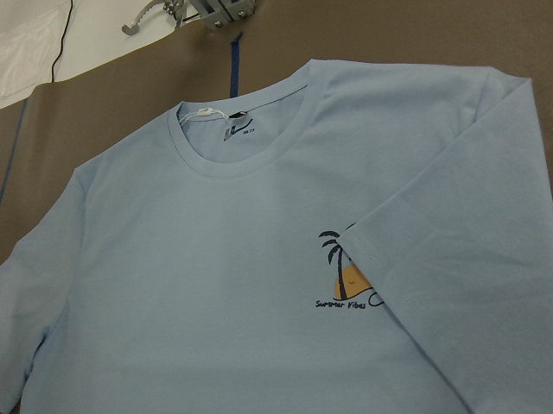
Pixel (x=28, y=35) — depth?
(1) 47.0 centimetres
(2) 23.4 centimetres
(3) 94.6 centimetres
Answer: 3
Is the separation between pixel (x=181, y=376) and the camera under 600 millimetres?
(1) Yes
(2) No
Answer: 1
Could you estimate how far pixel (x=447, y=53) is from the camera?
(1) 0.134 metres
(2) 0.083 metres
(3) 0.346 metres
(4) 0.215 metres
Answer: 3
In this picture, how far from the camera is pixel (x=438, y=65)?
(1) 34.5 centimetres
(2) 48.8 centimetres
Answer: 1
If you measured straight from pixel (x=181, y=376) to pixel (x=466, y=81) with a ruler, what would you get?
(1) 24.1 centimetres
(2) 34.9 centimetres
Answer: 2
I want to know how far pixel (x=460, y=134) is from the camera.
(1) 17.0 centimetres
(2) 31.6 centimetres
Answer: 2
